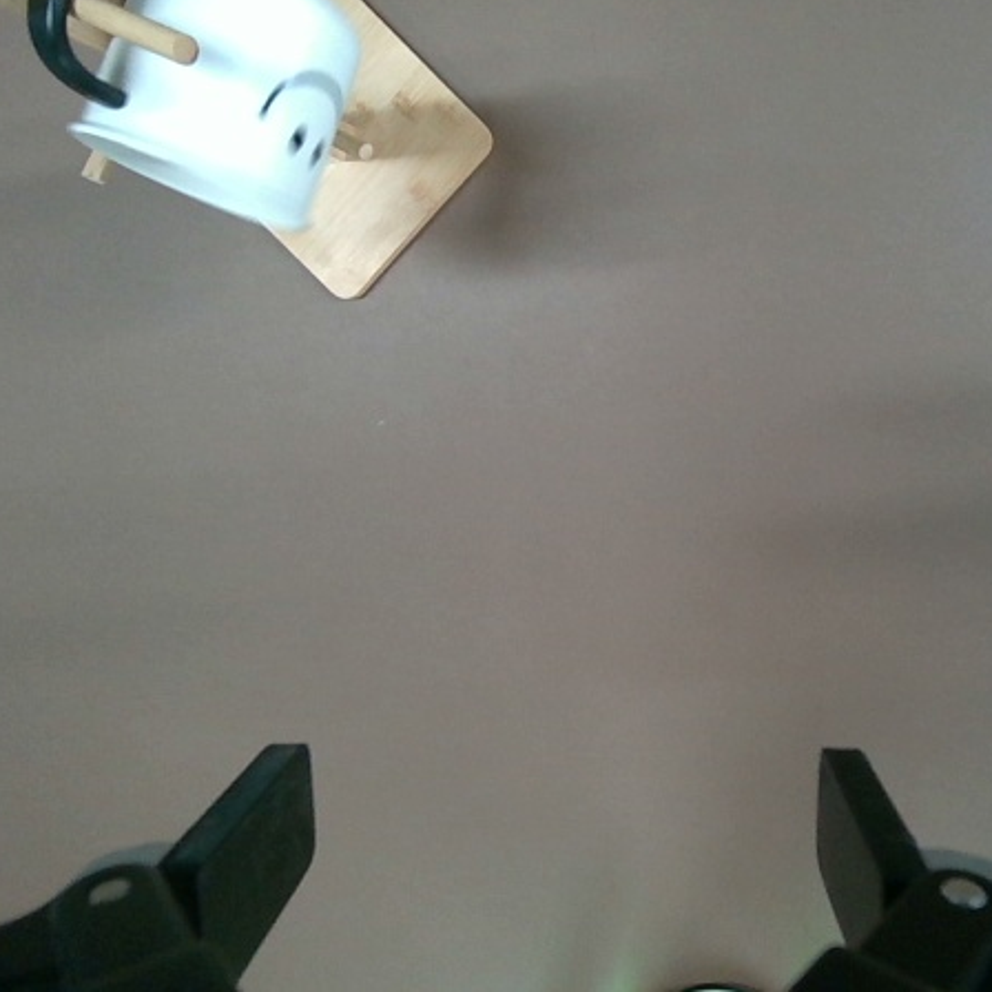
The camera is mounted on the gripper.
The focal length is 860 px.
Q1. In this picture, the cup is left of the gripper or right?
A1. Left.

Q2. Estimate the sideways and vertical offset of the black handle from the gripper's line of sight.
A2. Left: 18.7cm and up: 20.1cm.

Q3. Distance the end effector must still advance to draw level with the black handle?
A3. 14.5cm.

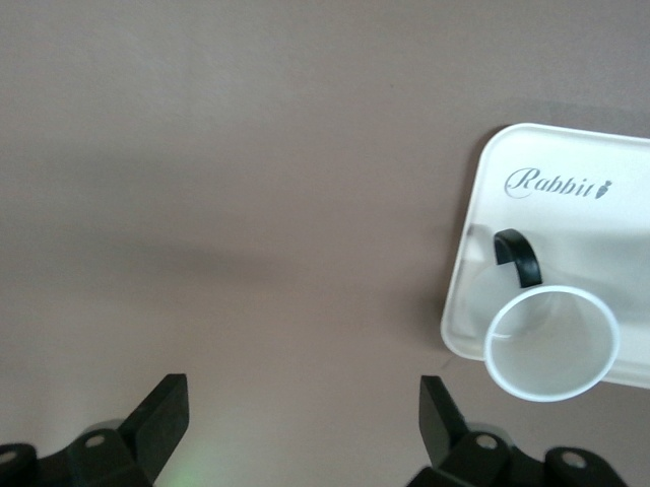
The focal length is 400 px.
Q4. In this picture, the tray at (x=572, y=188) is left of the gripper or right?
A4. Right.

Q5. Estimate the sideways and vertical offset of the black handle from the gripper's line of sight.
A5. Right: 14.9cm and up: 5.0cm.

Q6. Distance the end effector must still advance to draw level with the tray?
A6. 18.3cm.

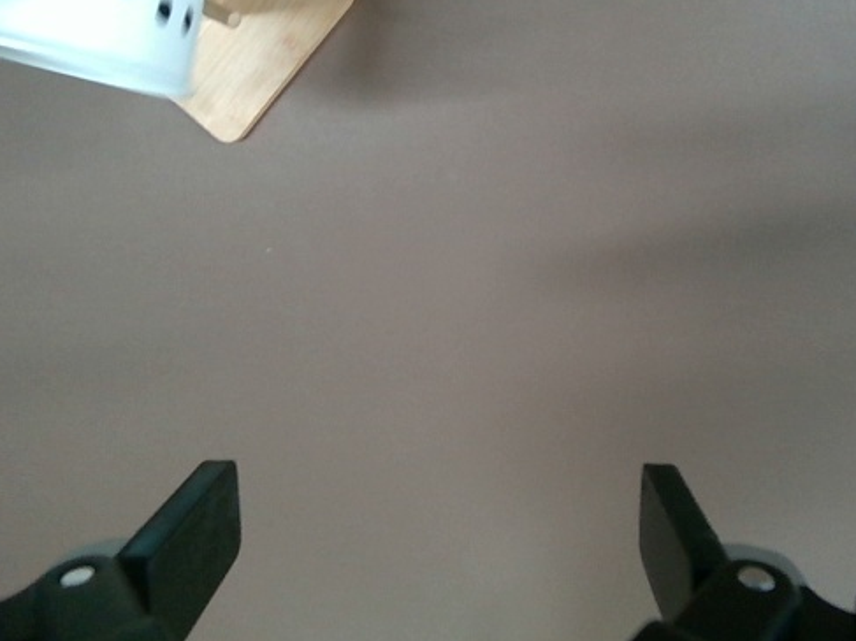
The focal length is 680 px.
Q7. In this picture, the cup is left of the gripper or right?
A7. Left.

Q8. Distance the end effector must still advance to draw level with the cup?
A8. 10.0cm.

